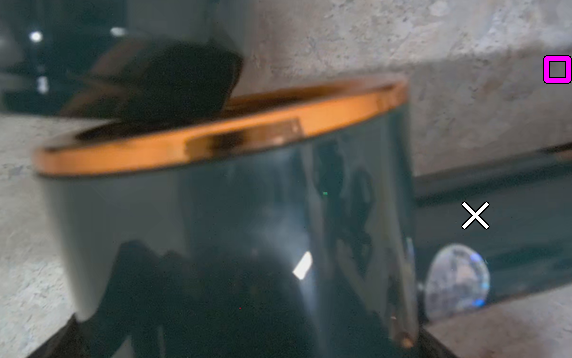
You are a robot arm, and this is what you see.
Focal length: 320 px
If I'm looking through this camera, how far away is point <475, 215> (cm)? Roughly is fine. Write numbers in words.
nine centimetres
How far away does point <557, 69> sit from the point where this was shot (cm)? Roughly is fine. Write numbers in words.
twelve centimetres
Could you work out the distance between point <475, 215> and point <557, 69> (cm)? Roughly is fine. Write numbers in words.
seven centimetres
